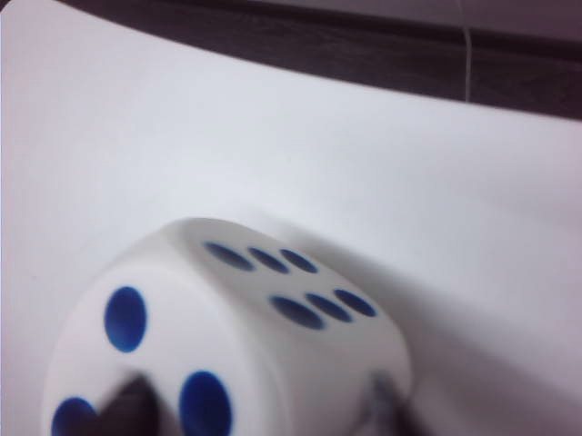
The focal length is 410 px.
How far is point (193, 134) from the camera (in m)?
0.227
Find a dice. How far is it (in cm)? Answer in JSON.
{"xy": [227, 336], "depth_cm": 8.8}
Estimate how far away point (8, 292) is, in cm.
29.4
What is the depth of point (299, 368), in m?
0.087
